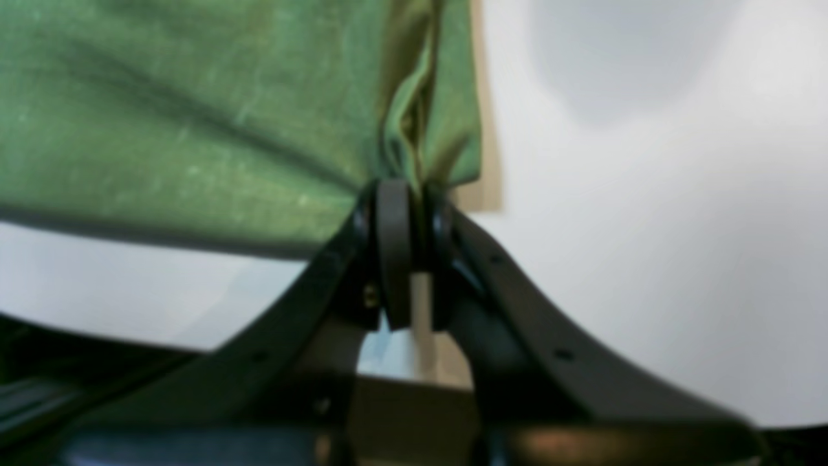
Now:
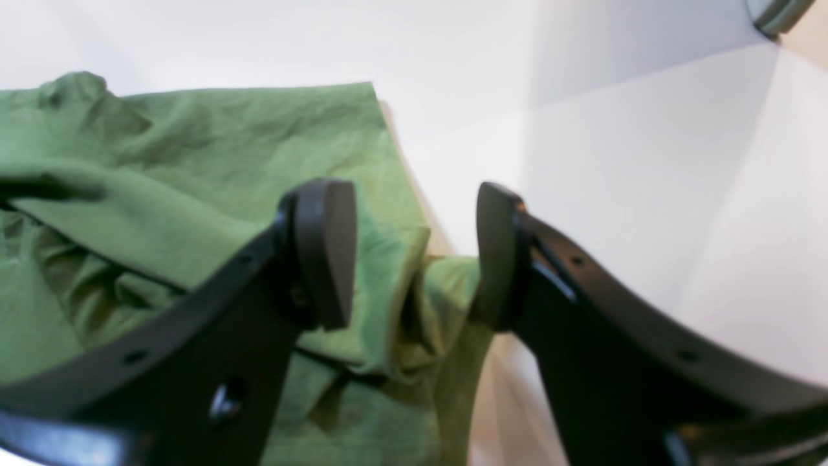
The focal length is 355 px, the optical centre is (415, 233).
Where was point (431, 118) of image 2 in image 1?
out of view
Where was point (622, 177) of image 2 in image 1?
out of view
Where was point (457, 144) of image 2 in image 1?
out of view
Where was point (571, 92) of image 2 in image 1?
out of view
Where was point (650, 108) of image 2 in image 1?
out of view
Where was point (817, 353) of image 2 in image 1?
out of view
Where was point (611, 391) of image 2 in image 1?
on the gripper
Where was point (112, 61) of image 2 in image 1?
out of view
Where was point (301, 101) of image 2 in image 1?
out of view
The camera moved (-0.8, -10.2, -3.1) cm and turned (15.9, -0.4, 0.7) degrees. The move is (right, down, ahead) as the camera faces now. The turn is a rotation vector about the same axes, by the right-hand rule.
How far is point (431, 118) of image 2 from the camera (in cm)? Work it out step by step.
Same point in image 1: out of view, so can't triangulate
Depth ≈ 21.3 cm
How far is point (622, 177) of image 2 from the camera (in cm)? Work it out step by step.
Same point in image 1: out of view, so can't triangulate
Depth ≈ 20.6 cm
